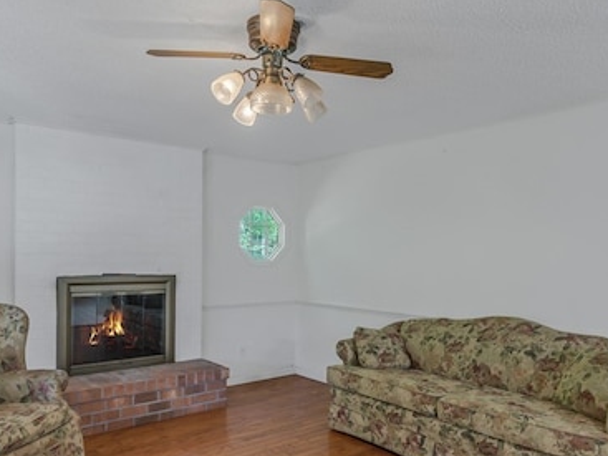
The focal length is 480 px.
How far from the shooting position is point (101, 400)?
3.68 meters

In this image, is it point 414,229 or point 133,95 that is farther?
point 414,229

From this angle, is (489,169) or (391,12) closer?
(391,12)

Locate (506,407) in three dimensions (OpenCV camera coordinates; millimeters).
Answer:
(1216, 1084, 2854)

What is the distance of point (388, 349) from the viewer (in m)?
3.90

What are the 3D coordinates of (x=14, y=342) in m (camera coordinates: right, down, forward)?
(-1.93, 0.76, 3.12)

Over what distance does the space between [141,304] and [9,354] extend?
59.9 inches

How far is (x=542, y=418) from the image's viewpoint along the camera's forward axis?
105 inches

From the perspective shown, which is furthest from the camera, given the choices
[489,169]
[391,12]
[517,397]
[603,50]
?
[489,169]

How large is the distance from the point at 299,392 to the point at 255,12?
374 centimetres

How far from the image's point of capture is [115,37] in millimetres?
2433

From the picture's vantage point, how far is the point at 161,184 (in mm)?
4704

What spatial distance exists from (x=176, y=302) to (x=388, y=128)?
2.56 metres

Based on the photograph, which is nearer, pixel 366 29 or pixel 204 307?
pixel 366 29

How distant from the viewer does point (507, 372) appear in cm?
335

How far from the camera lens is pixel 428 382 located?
3415 mm

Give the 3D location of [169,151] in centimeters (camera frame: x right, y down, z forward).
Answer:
(-131, -73, 476)

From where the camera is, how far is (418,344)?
394 cm

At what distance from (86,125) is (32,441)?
2.54m

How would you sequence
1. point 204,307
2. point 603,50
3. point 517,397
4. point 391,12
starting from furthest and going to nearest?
point 204,307 > point 517,397 > point 603,50 > point 391,12

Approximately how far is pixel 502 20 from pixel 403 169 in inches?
94.0

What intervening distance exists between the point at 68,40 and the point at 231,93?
100cm

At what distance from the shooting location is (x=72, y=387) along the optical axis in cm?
368
